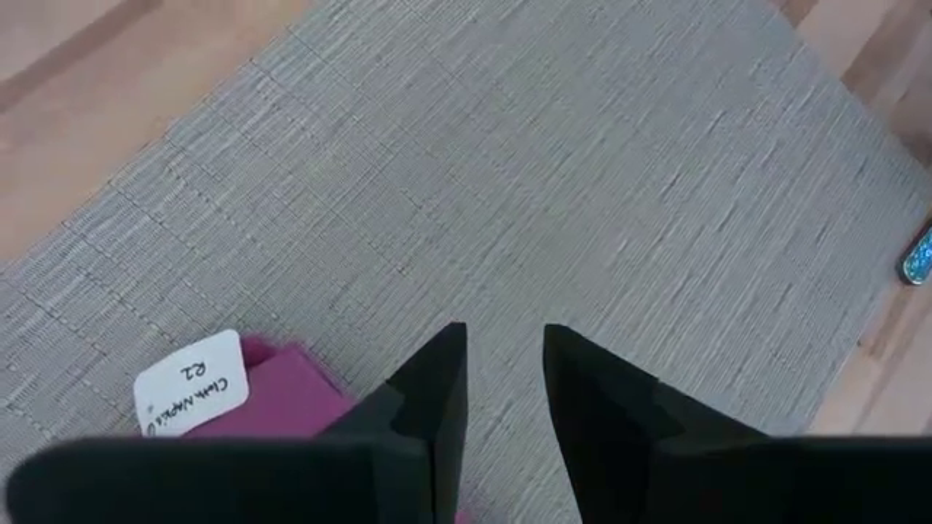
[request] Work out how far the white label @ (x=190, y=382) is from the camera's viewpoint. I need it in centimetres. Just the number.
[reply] 20.2
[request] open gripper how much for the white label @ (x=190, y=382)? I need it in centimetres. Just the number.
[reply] 3.2
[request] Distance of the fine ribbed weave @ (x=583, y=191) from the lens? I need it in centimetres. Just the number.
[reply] 26.2
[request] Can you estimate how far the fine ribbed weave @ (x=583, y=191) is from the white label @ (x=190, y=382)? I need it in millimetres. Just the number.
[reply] 214
